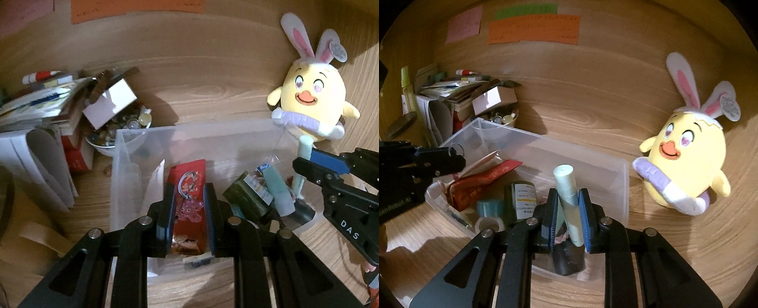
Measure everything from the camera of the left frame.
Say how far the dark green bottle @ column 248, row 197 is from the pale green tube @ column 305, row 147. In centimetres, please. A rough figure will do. 8
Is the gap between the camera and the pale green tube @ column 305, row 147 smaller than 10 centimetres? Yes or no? No
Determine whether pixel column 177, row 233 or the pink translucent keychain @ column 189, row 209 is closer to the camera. pixel column 177, row 233
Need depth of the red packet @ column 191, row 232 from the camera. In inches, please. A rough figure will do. 6
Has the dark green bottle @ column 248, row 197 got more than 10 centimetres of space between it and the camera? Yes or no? Yes
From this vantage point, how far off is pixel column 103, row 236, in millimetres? 65
